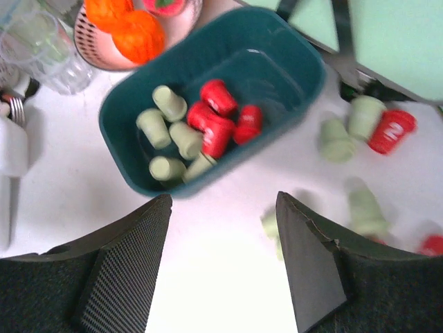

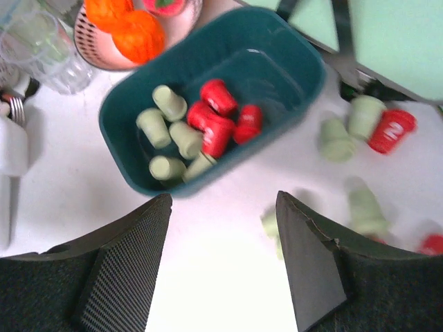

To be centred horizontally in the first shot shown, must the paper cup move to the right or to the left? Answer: Right
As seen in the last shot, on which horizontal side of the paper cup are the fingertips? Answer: Right
